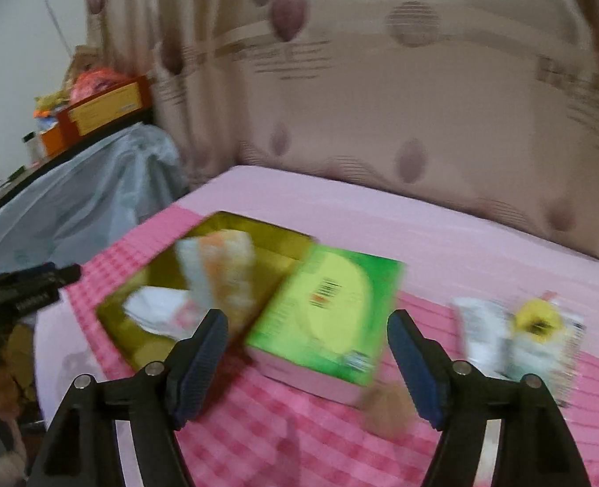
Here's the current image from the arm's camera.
[INFO] point (244,87) depth value (mm): 530
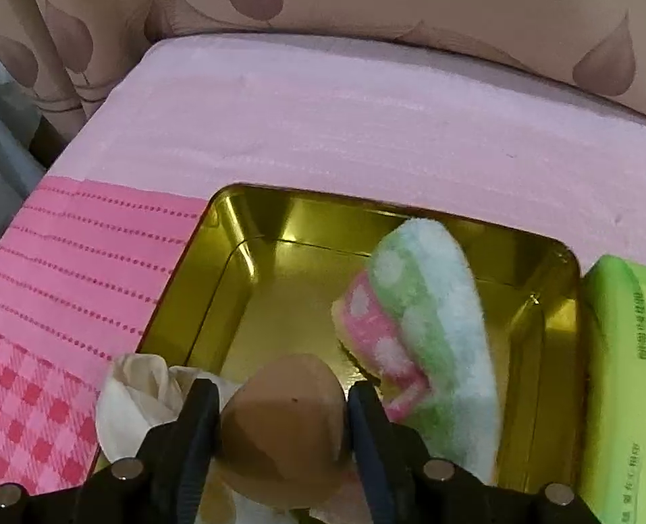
[INFO] point (417,341) depth value (mm): 148
